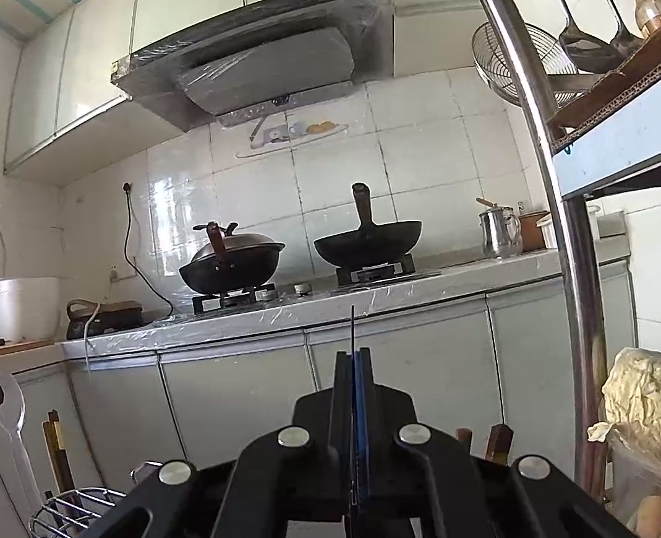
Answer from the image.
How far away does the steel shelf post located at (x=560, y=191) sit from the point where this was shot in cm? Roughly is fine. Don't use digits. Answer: Twenty-nine centimetres.
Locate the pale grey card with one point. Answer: No pale grey card in this image.
